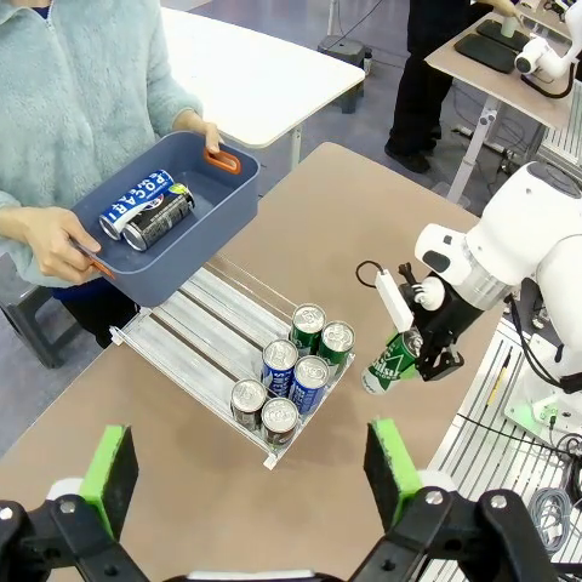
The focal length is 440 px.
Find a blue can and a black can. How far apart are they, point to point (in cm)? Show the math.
Blue can: pixel (150, 188), depth ≈ 67.3 cm
Black can: pixel (148, 227), depth ≈ 63.3 cm
Difference across the image ≈ 7.0 cm
Depth difference = 67.3 - 63.3 = 4.0 cm
Straight-line distance = sqrt(difference across the image^2 + depth difference^2) = sqrt(7.0^2 + 4.0^2) = 8.1 cm
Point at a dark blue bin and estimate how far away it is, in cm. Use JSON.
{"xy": [148, 275], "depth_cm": 56.9}
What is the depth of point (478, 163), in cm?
247.2
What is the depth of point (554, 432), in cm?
79.4
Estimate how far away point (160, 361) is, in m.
0.775
